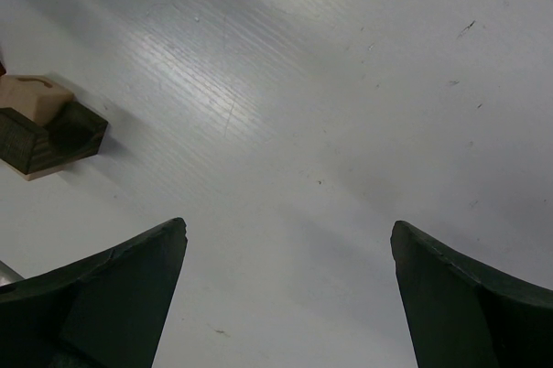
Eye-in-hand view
Distance from the claw tips to the light tan cube seen at <37, 97> is estimated at 203 millimeters.
